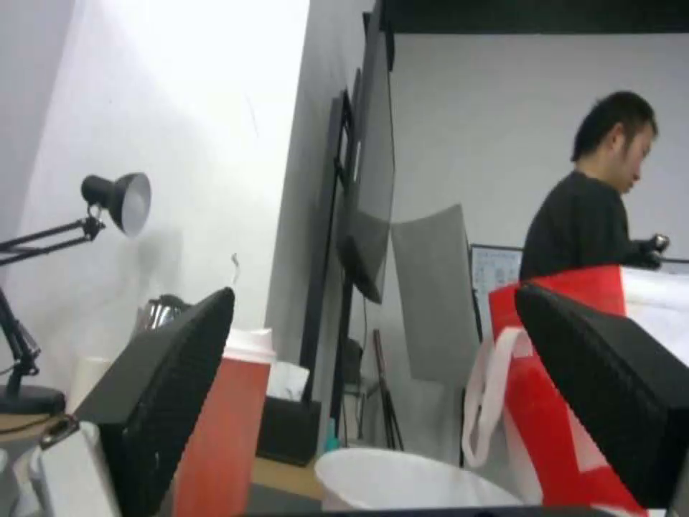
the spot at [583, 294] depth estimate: 0.33 m.
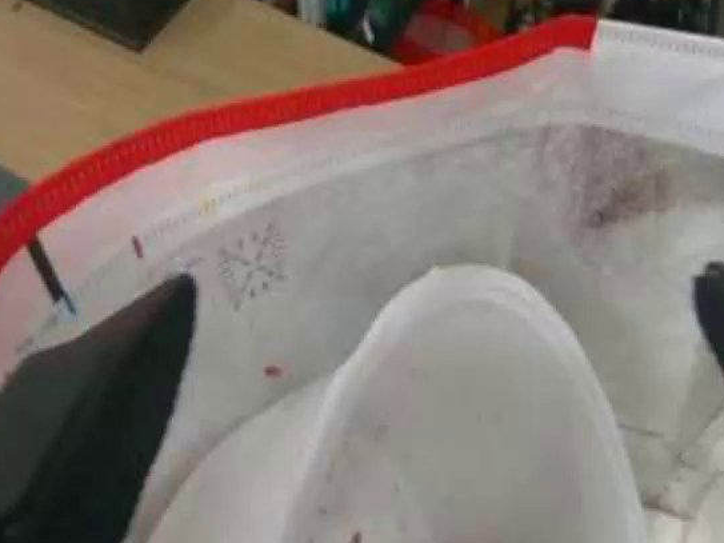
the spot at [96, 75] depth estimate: 0.59 m.
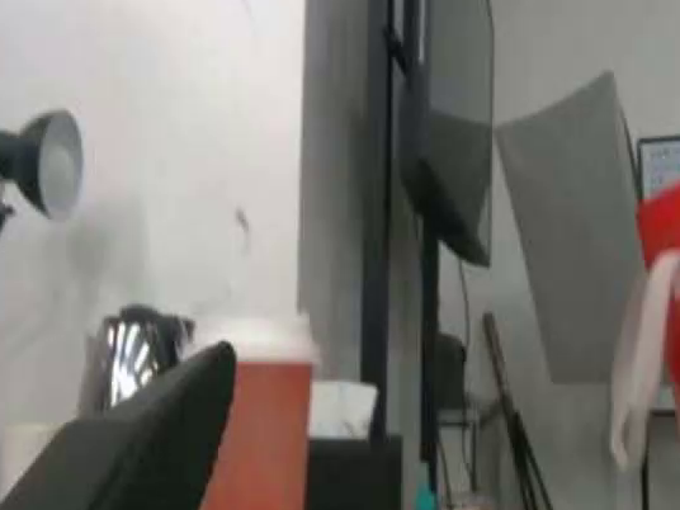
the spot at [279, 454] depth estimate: 0.38 m.
